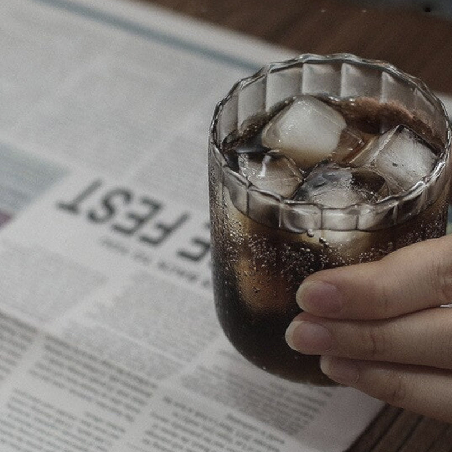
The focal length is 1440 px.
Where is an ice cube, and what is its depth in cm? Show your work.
Location: (309, 132)
Edges: (264, 128), (362, 140)
Apparent size = √((362 − 264)² + (140 − 128)²) = 99 px
Actual size ≈ 3.3 cm
Distance from the camera = focal length × actual size / apparent size = 1440 × 3.3 / 99 = 48.0 cm
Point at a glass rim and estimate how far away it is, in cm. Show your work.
Location: (332, 59)
Edges: (212, 117), (450, 145)
Apparent size = √((450 − 212)² + (145 − 117)²) = 240 px
Actual size ≈ 7.7 cm
Distance from the camera = focal length × actual size / apparent size = 1440 × 7.7 / 240 = 46.2 cm
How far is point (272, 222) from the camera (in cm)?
43.8
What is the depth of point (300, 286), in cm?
44.2
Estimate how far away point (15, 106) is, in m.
0.644
